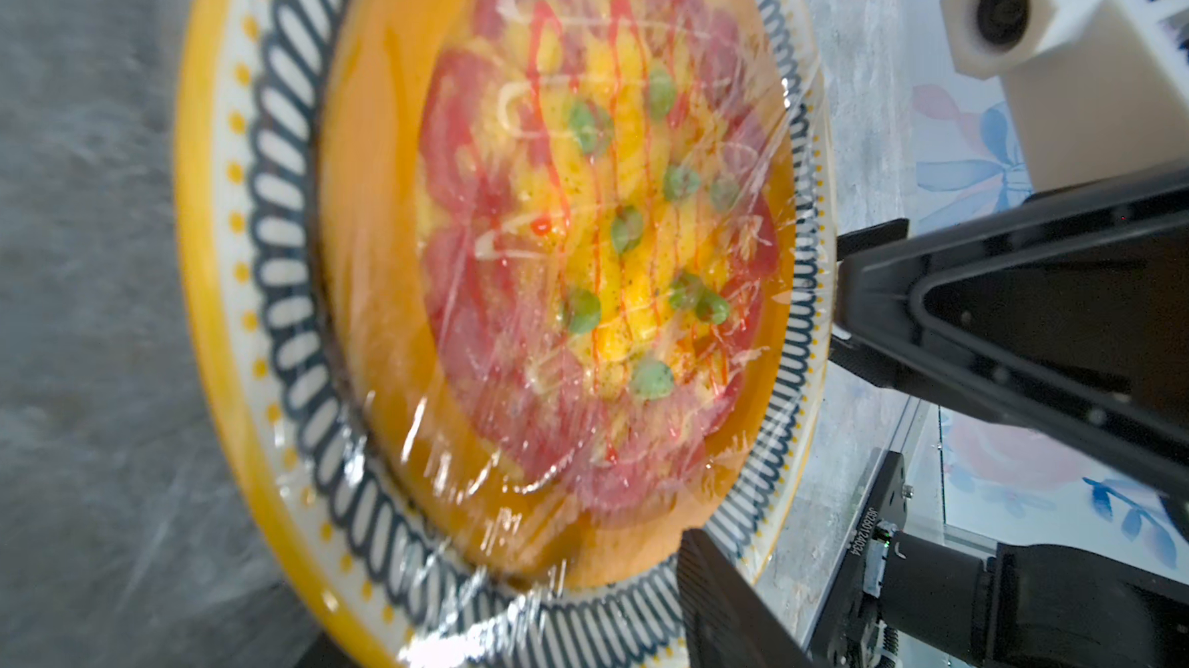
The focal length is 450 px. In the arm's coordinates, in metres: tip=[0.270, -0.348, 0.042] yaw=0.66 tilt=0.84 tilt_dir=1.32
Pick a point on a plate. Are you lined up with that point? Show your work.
Plate: pixel (421, 614)
Where the gripper would land if it went straight down: (541, 535)
Gap right in the picture ≈ -0.031 m
Gap up in the picture ≈ 0.000 m
Picture right, in the arm's axes = (cos(yaw), sin(yaw)) = (cos(0.66), sin(0.66)) = (0.790, 0.613)
Picture up, in the arm's axes = (-sin(yaw), cos(yaw)) = (-0.613, 0.790)
Move = gap right · picture right + gap up · picture up = -0.031 · (0.790, 0.613) + 0.000 · (-0.613, 0.790) = (-0.024, -0.019) m
New position = tip + move = (0.270, -0.348) + (-0.024, -0.019) = (0.246, -0.367) m
Distance to move = √((-0.024)² + (-0.019)²) = 0.031 m
Lined up (within 0.02 m)? 0.031 ≥ 0.02, so no
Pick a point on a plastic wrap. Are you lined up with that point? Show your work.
Plastic wrap: pixel (532, 141)
Where the gripper would land if it went straight down: (541, 535)
Gap right in the picture ≈ -0.005 m
Gap up in the picture ≈ 0.080 m
Picture right, in the arm's axes = (cos(yaw), sin(yaw)) = (cos(0.66), sin(0.66)) = (0.790, 0.613)
Picture up, in the arm's axes = (-sin(yaw), cos(yaw)) = (-0.613, 0.790)
Move = gap right · picture right + gap up · picture up = -0.005 · (0.790, 0.613) + 0.080 · (-0.613, 0.790) = (-0.053, 0.060) m
New position = tip + move = (0.270, -0.348) + (-0.053, 0.060) = (0.217, -0.288) m
Distance to move = √((-0.053)² + 0.060²) = 0.080 m
Lined up (within 0.02 m)? 0.080 ≥ 0.02, so no
